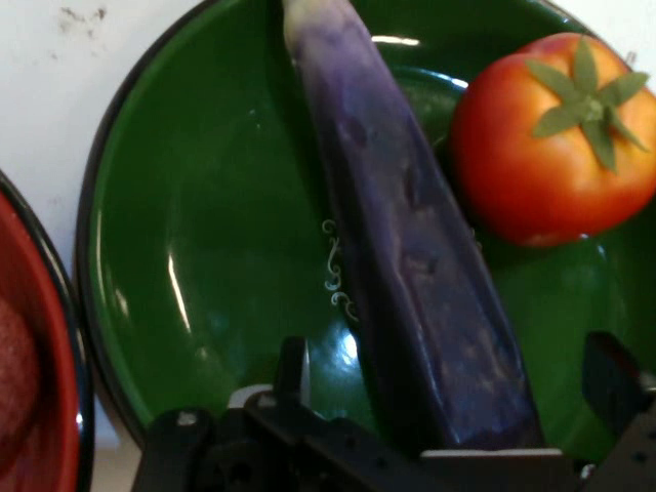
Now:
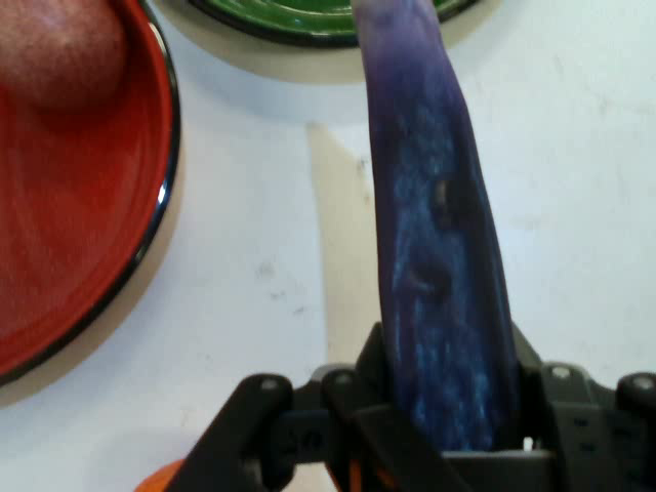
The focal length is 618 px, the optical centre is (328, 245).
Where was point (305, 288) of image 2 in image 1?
out of view
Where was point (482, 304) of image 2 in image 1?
moved
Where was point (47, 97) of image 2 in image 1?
out of view
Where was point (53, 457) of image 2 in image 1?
out of view
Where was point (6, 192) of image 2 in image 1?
out of view
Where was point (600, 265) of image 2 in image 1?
out of view
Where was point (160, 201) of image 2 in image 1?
out of view
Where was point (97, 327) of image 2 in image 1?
out of view
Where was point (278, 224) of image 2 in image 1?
out of view
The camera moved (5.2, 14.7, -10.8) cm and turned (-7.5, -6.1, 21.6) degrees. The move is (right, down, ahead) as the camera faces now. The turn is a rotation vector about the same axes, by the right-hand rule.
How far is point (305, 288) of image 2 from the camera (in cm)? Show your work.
Same point in image 1: out of view, so can't triangulate
Depth ≈ 30.0 cm
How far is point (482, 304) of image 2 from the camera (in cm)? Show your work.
Same point in image 1: it moved, so can't triangulate
Depth ≈ 15.2 cm
